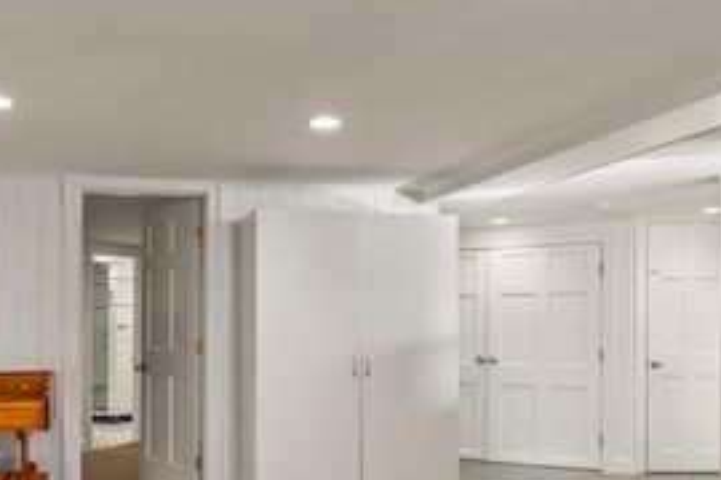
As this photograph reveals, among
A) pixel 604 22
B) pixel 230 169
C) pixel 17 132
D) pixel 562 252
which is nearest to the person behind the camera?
pixel 604 22

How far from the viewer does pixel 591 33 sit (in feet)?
9.07

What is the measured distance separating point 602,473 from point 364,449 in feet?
9.27

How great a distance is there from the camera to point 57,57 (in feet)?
8.96

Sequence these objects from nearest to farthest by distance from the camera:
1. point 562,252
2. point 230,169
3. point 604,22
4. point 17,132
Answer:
point 604,22 < point 17,132 < point 230,169 < point 562,252

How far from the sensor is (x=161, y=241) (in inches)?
211

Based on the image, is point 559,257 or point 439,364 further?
point 559,257

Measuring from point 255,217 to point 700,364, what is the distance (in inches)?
164

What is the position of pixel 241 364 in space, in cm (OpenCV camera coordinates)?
(-76, 79, 471)

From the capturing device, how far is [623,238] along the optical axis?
6771 mm

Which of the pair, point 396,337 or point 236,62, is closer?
point 236,62

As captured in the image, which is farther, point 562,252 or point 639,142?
point 562,252

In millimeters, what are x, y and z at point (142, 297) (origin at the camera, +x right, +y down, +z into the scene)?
(-1654, 439, 5644)

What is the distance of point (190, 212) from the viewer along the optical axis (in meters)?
5.07

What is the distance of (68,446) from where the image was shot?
4.32 meters

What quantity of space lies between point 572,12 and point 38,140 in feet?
8.34

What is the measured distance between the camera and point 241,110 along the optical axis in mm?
3459

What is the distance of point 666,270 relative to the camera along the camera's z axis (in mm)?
6716

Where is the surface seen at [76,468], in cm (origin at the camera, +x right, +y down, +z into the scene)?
(-172, 137, 430)

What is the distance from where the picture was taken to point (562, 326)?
22.6 feet

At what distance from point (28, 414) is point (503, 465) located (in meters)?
4.40

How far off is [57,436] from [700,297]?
5.22m

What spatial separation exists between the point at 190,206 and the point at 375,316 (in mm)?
1450
